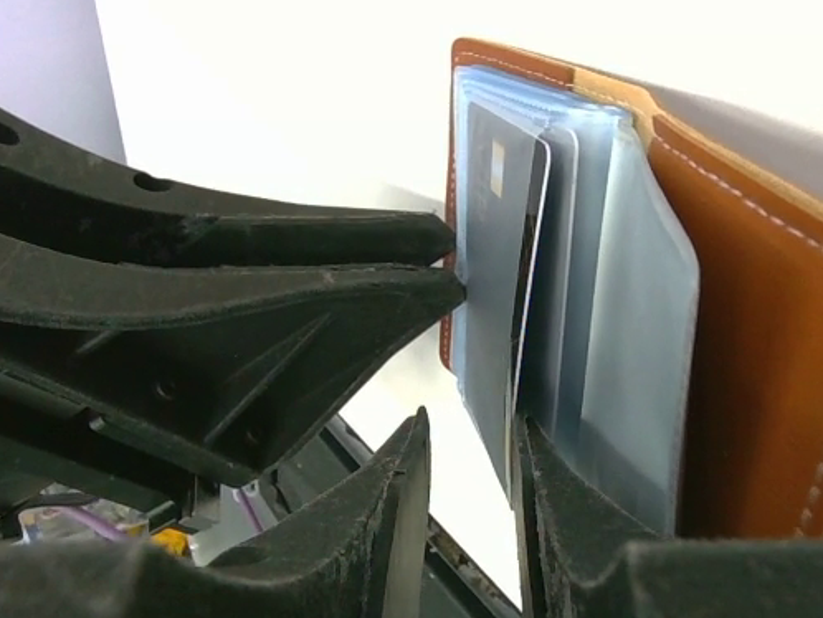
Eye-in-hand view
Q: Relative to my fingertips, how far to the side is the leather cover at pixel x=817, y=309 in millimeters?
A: Right 55 millimetres.
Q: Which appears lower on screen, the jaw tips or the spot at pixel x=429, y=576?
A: The spot at pixel x=429, y=576.
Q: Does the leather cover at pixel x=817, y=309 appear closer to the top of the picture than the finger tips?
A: Yes.
